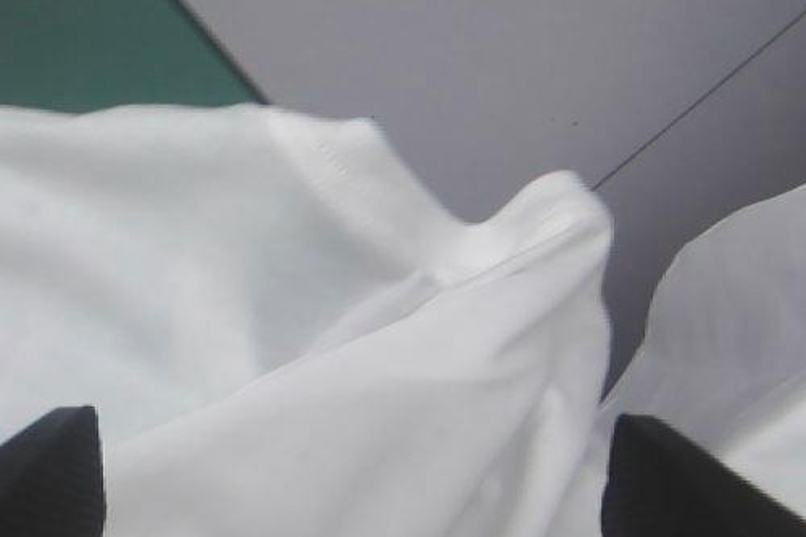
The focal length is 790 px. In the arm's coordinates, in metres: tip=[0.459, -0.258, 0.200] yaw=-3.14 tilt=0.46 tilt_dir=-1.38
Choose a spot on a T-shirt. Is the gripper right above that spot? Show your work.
T-shirt: pixel (315, 391)
Going straight down, the gripper lands at: (385, 396)
Offset right in the picture ≈ -0.022 m
Offset up in the picture ≈ 0.001 m
Picture right, in the arm's axes = (cos(yaw), sin(yaw)) = (cos(-3.14), sin(-3.14)) = (-1.000, -0.002)
Picture up, in the arm's axes = (-sin(yaw), cos(yaw)) = (0.002, -1.000)
Move = offset right × picture right + offset up × picture up = -0.022 × (-1.000, -0.002) + 0.001 × (0.002, -1.000) = (0.022, -0.001) m
Target = tip + move = (0.459, -0.258) + (0.022, -0.001) = (0.481, -0.259) m
Distance to move = √(0.022² + (-0.001)²) = 0.022 m
Lined up (within 0.02 m)? 0.022 ≥ 0.02, so no
